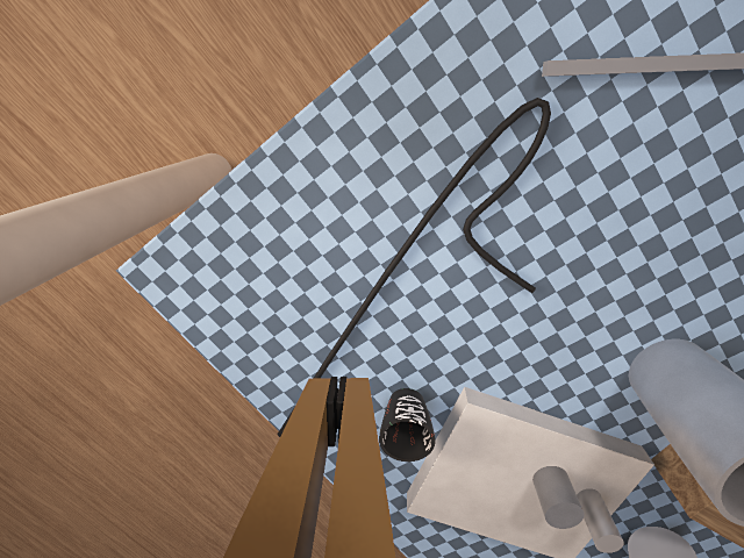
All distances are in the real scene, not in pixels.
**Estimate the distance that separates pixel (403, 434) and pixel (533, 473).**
125mm

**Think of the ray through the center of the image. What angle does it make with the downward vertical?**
24 degrees

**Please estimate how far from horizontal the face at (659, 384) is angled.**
87 degrees

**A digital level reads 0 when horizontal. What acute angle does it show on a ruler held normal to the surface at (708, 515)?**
90 degrees

